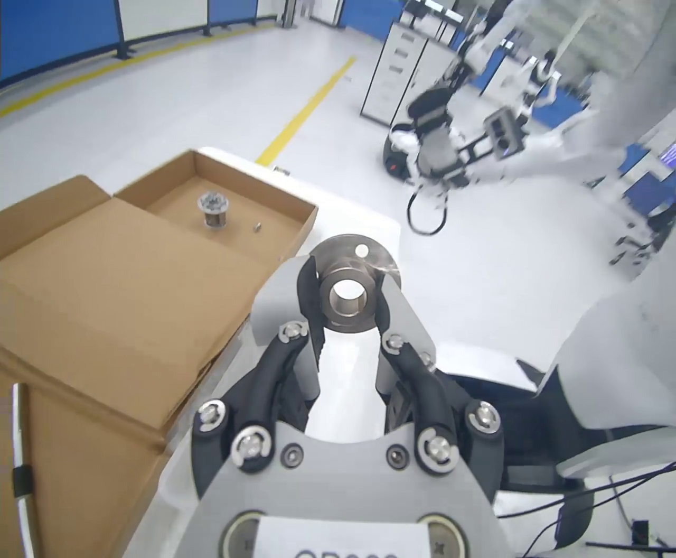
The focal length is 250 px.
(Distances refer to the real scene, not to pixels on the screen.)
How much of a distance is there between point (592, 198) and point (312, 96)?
446.8 cm

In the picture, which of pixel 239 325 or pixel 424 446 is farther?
pixel 239 325

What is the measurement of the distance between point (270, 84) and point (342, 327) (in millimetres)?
3253

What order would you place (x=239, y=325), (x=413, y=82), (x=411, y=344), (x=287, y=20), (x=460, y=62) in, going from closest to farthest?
(x=411, y=344) → (x=239, y=325) → (x=460, y=62) → (x=413, y=82) → (x=287, y=20)

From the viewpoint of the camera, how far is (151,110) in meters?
1.735

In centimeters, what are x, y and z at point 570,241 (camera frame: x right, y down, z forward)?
(258.9, -43.9, 262.4)

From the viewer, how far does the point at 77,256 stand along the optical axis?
0.329 meters

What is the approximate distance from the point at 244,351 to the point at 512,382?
33.32 inches

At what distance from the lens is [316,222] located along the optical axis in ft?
2.125

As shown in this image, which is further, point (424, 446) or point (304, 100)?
point (304, 100)

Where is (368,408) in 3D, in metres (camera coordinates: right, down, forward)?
(0.060, 0.217, 0.429)

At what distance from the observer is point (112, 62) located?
6.504 feet

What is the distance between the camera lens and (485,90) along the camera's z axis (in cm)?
465.7

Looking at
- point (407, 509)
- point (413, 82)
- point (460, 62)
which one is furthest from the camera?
point (413, 82)

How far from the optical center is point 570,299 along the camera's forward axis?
6.667ft

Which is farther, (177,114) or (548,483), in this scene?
(177,114)

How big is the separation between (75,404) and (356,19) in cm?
679.7

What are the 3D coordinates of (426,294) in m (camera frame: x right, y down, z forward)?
(0.607, 0.085, 1.638)

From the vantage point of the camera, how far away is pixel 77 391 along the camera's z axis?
22.9 centimetres

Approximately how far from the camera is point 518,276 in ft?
6.593

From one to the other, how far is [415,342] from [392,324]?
11 mm

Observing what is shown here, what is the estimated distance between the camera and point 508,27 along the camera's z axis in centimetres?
141.2

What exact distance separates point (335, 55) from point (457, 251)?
4.024 meters
